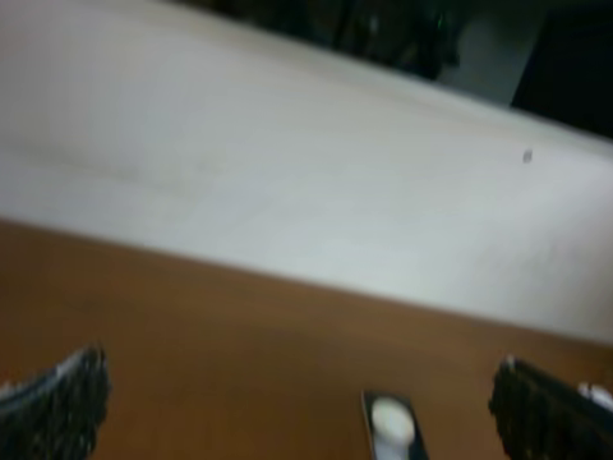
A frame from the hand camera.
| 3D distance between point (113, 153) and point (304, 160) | 30.1 centimetres |
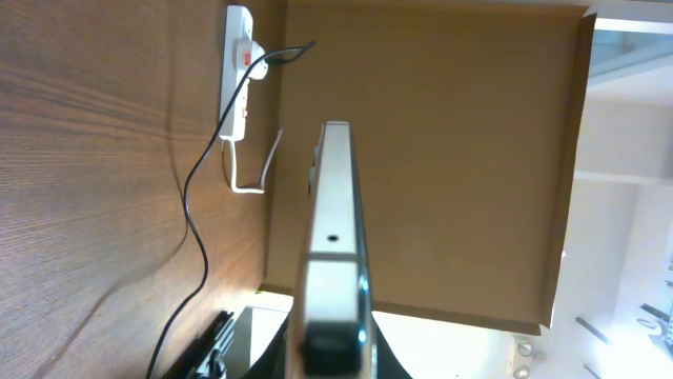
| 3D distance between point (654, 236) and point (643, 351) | 74.7 centimetres |
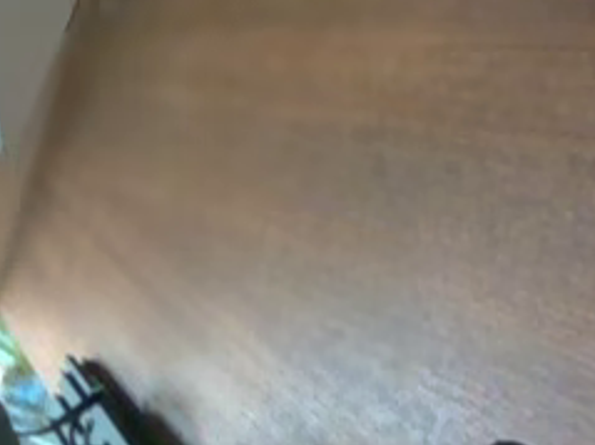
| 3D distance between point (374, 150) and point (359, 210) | 2.9 centimetres |
